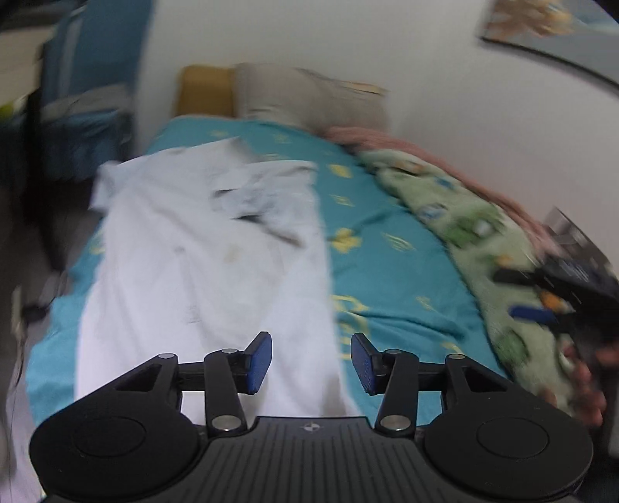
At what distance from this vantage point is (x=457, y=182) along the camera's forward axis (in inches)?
29.81

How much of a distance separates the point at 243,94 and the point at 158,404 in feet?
3.544

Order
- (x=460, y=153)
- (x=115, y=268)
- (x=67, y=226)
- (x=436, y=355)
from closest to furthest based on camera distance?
(x=115, y=268)
(x=436, y=355)
(x=67, y=226)
(x=460, y=153)

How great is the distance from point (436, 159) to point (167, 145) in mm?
816

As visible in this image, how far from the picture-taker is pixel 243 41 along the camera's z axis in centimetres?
86.9

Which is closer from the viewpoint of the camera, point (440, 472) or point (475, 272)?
point (440, 472)

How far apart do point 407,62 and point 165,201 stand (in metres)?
1.356

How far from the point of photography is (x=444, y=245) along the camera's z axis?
645 mm

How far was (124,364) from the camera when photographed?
20.2 centimetres

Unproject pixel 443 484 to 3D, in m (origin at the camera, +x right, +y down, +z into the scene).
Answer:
(0.025, 0.040, 0.039)

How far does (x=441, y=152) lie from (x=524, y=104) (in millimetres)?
461

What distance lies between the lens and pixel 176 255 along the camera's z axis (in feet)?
1.040

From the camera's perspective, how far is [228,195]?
441 millimetres

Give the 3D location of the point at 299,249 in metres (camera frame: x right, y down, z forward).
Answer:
(-0.019, -0.030, 0.401)

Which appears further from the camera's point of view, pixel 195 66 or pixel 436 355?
pixel 195 66

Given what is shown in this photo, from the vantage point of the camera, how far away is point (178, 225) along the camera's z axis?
356 mm

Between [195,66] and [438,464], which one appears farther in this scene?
[195,66]

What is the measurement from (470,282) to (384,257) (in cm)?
20.8

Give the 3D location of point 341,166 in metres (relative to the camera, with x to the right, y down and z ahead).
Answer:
(0.084, -0.314, 0.826)

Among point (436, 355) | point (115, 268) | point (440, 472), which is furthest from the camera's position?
point (436, 355)

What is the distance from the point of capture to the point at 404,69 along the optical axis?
1118 mm

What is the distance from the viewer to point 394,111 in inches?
50.28

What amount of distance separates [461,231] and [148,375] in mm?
685
